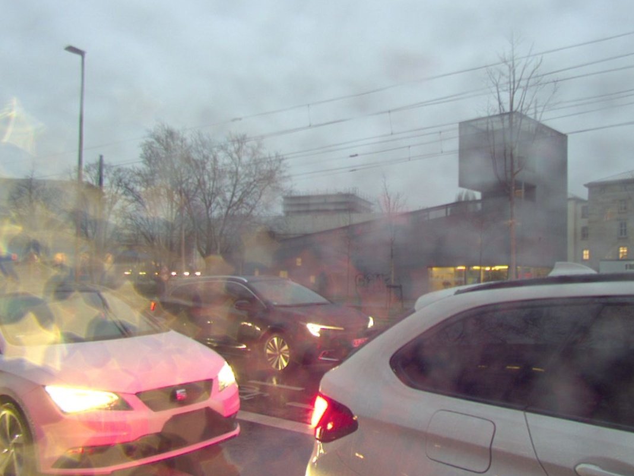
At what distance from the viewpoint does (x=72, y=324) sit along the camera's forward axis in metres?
6.03

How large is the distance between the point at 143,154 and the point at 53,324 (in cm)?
7794

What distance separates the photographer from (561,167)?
158ft

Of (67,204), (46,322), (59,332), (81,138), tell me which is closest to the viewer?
(59,332)

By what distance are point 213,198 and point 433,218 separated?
33687 mm

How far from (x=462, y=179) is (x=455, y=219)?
300cm

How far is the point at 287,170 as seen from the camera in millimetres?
78497

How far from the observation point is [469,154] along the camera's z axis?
4480 centimetres

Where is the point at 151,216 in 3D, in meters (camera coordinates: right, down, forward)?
(-20.73, -2.53, 75.64)

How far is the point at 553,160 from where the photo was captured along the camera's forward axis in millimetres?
46837

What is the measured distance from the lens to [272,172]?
78.6m

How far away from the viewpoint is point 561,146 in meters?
47.9

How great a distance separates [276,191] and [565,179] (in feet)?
135

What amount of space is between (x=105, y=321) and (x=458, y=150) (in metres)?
41.9

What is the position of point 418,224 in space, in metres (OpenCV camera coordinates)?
(8.23, -1.07, 47.63)

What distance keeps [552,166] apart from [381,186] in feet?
87.1

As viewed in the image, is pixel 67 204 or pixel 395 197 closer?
pixel 395 197

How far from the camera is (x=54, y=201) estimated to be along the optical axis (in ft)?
236

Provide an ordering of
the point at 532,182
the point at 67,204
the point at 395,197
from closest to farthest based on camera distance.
the point at 395,197, the point at 532,182, the point at 67,204

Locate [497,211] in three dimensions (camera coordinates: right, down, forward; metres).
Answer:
(13.13, -1.89, 42.67)

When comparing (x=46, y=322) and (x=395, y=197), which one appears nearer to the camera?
(x=46, y=322)

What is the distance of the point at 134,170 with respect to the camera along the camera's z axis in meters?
63.7

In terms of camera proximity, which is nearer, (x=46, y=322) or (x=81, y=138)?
(x=46, y=322)
